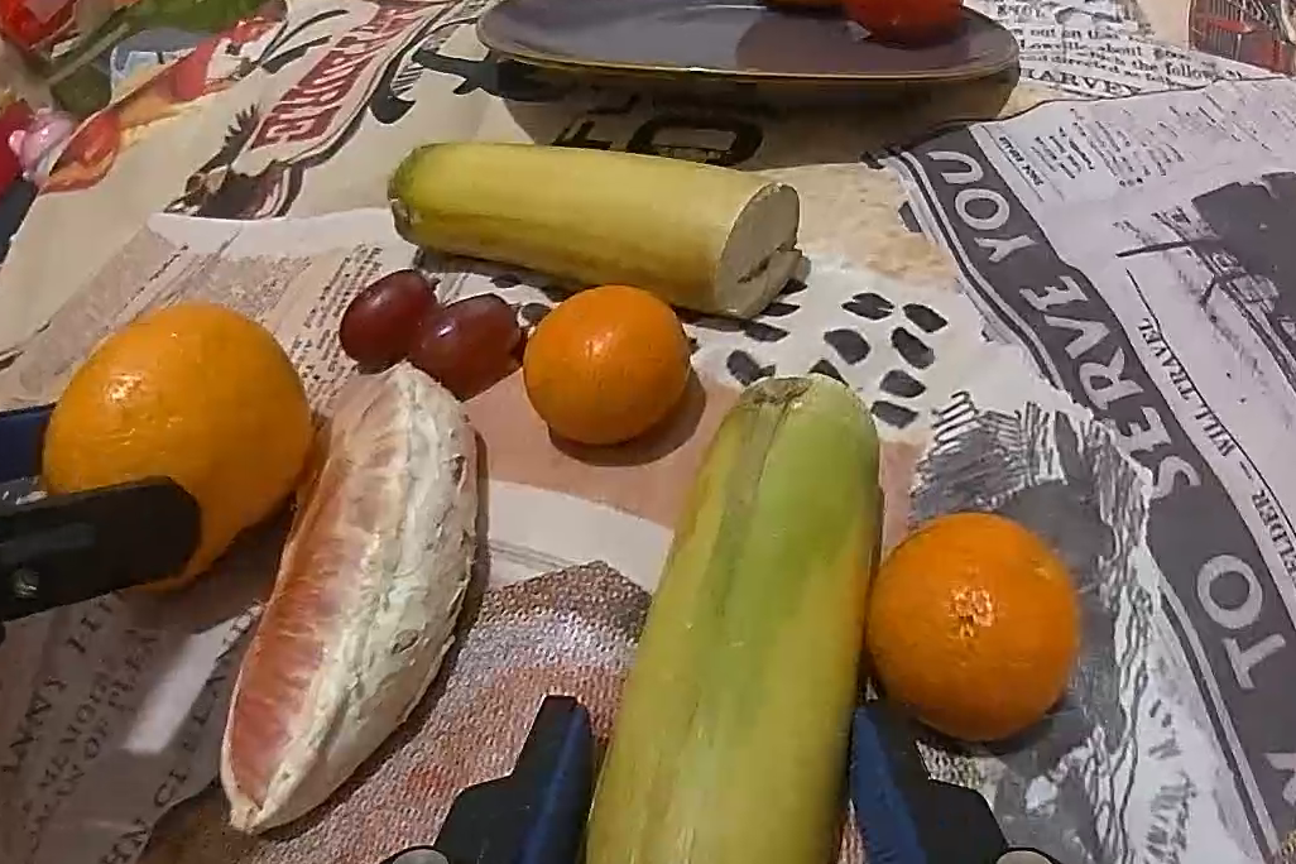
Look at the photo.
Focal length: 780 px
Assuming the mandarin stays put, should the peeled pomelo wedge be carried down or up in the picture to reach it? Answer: up
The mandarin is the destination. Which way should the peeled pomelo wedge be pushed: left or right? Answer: right
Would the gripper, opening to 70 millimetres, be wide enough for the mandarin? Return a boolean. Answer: true
